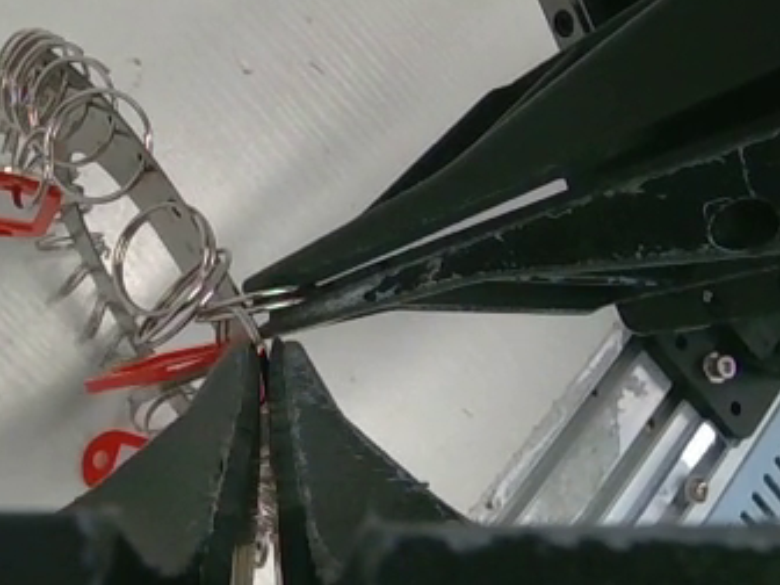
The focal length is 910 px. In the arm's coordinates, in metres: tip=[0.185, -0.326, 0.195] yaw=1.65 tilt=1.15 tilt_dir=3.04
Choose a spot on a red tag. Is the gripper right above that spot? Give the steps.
Red tag: at (100, 444)
Spot straight below the gripper: (85, 412)
Gap right in the image ≈ 0.006 m
Gap up in the image ≈ -0.012 m
Image right, in the arm's axes = (cos(yaw), sin(yaw)) = (cos(1.65), sin(1.65)) = (-0.079, 0.997)
Image up, in the arm's axes = (-sin(yaw), cos(yaw)) = (-0.997, -0.079)
Move = gap right × image right + gap up × image up = 0.006 × (-0.079, 0.997) + (-0.012) × (-0.997, -0.079) = (0.011, 0.007) m
Goal = tip + move = (0.185, -0.326) + (0.011, 0.007) = (0.196, -0.319) m
Length of the move = √(0.011² + 0.007²) = 0.013 m
Lined up (within 0.02 m)? 0.013 < 0.02, so yes
